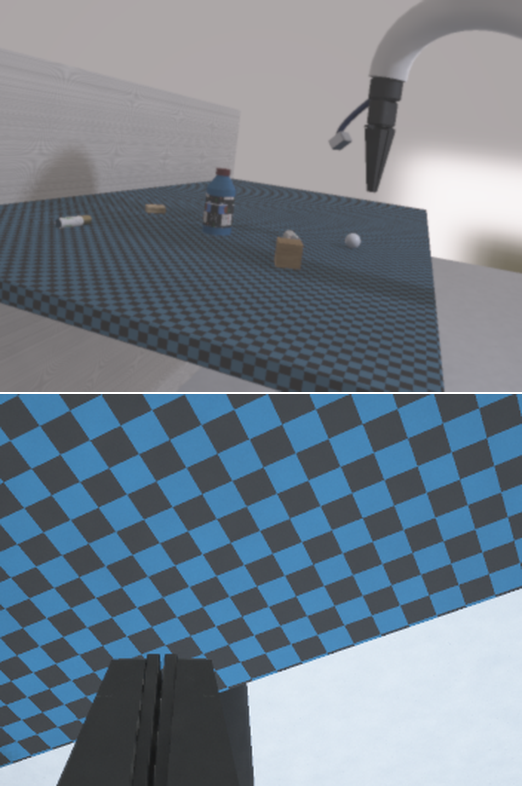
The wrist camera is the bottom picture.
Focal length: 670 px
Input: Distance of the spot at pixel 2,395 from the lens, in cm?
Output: 21.0
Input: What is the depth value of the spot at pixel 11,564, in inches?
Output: 9.9
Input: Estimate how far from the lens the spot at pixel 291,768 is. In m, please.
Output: 1.848
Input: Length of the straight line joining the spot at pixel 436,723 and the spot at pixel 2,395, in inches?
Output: 66.3
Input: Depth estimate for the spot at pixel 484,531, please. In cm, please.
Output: 25.9
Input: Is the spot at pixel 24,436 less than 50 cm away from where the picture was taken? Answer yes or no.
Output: yes
